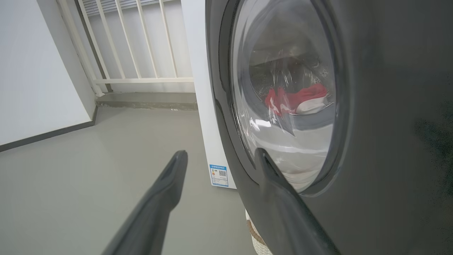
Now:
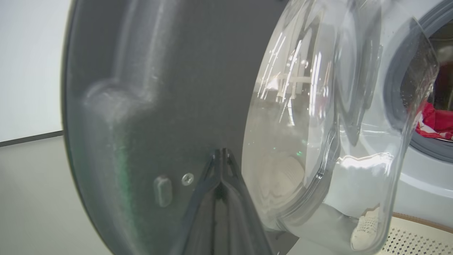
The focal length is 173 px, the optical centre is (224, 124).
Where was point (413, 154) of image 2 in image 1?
[267, 134]
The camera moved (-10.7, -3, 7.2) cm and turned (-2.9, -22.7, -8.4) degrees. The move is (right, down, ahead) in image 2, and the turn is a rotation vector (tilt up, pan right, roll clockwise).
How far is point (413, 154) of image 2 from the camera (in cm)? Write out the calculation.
Same point in image 1: (267, 134)
Lens distortion: too large to triangulate
Depth by eye ≈ 37.2 cm
